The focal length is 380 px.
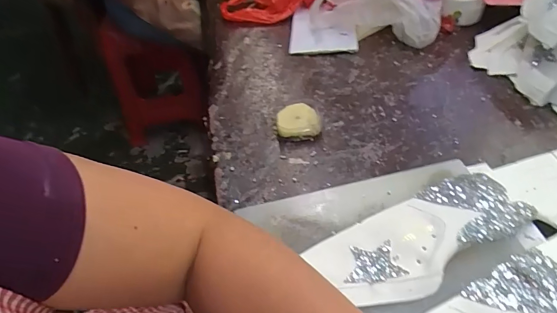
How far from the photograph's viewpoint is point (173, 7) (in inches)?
47.27

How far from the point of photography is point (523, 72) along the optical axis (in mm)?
581

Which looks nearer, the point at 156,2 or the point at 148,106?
the point at 156,2

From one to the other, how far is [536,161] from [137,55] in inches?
51.37

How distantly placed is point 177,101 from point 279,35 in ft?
3.221

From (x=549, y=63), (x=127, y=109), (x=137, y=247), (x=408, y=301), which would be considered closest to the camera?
(x=137, y=247)

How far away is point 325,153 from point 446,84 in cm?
25.5

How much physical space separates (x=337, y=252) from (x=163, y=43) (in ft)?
3.758

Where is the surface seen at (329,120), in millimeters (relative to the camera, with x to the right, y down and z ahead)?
(80, -56, 573)

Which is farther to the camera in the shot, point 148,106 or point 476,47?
point 148,106

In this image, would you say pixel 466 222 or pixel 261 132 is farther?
pixel 261 132

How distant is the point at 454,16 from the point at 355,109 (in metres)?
0.322

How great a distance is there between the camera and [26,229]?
0.656ft

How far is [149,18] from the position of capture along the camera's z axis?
123.4 cm

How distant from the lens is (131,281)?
25.4cm

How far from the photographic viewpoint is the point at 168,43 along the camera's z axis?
4.275 feet

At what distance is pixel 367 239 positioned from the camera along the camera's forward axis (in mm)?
362

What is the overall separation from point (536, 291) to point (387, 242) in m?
0.128

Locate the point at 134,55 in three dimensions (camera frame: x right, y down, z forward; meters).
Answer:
(-0.510, -0.363, 1.404)

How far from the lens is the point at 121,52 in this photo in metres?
1.422

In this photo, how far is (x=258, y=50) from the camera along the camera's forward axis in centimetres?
73.6

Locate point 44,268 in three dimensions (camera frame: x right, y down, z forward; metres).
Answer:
(-0.126, 0.061, 0.215)

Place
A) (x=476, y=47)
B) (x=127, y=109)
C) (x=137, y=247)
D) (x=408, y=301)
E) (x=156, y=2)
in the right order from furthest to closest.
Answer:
(x=127, y=109) > (x=156, y=2) > (x=476, y=47) > (x=408, y=301) > (x=137, y=247)
